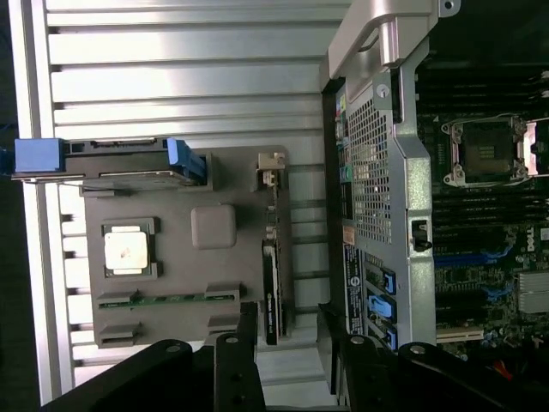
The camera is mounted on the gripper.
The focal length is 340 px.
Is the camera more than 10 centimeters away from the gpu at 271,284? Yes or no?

yes

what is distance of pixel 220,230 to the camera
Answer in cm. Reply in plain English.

The camera sees pixel 220,230 at a depth of 22.6 centimeters.

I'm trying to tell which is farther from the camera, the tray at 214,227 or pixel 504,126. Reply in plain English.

Ranking the tray at 214,227 and pixel 504,126 by depth, the farther comes out as pixel 504,126.

